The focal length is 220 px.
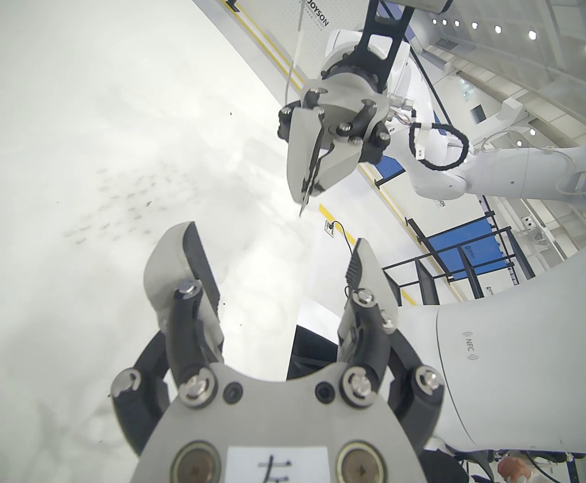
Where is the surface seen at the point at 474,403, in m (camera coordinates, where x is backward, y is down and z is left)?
(-0.261, 0.211, -0.246)

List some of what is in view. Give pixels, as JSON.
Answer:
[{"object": "key", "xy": [305, 201]}]

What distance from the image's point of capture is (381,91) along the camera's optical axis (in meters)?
0.202

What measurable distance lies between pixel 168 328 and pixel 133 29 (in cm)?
44.9

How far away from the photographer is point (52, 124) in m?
0.186

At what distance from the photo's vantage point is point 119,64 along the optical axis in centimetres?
25.8

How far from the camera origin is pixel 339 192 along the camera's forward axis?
2497 mm

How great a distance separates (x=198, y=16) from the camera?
43.1 centimetres

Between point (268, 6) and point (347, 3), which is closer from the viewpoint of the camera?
point (347, 3)

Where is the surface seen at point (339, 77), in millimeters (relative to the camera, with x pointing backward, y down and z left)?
(-182, -140, -47)

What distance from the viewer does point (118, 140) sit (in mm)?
228

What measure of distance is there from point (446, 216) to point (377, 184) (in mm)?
1336

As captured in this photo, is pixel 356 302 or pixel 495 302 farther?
pixel 495 302

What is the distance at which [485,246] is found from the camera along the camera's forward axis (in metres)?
2.455

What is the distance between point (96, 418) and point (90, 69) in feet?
1.146

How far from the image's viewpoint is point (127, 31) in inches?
11.15

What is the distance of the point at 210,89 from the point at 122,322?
0.387 meters

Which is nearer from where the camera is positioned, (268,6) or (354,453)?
(354,453)
